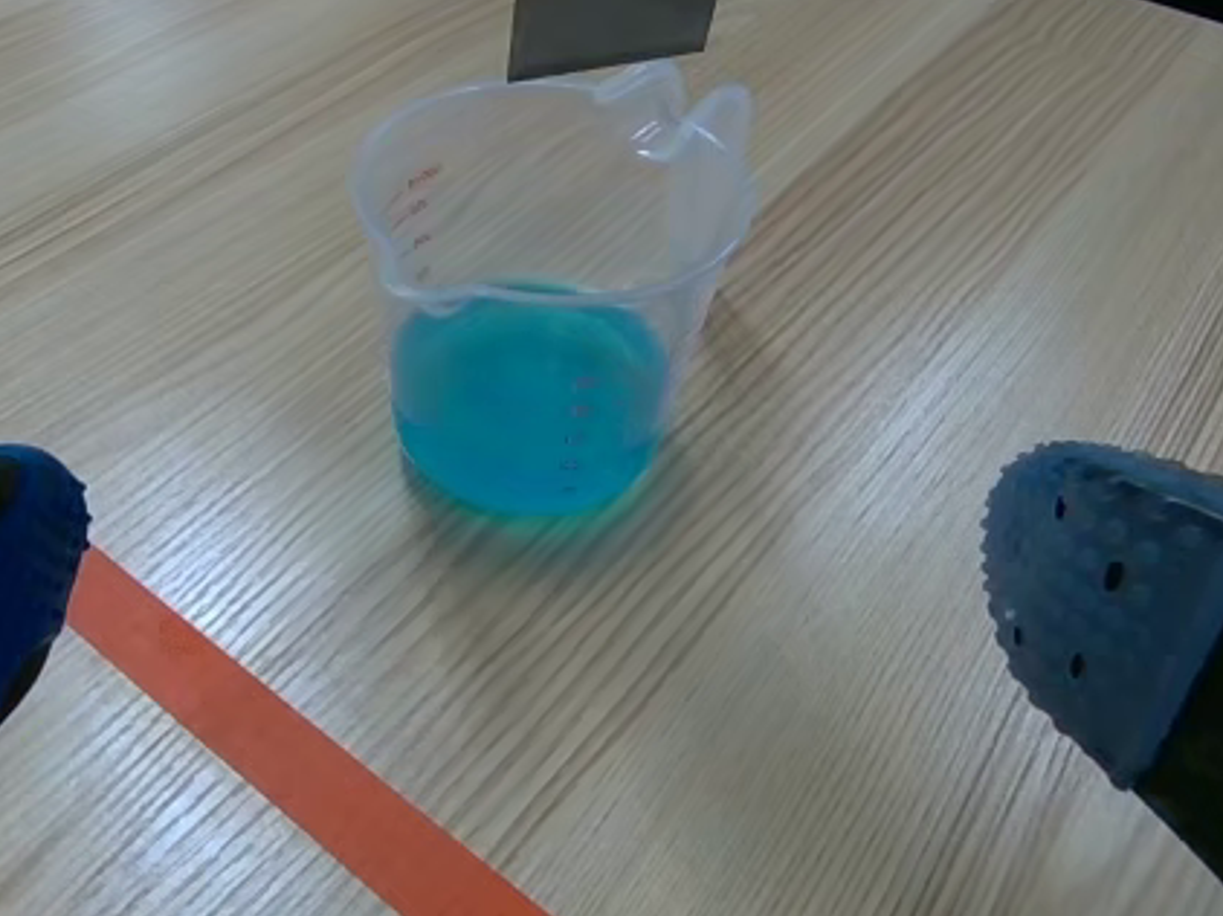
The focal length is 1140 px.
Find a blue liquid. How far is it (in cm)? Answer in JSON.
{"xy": [526, 401], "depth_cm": 28.1}
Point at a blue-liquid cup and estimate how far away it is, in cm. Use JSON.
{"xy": [557, 221], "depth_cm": 32.6}
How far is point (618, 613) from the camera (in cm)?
29.1
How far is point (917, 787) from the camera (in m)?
0.26
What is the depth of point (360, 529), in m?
0.31
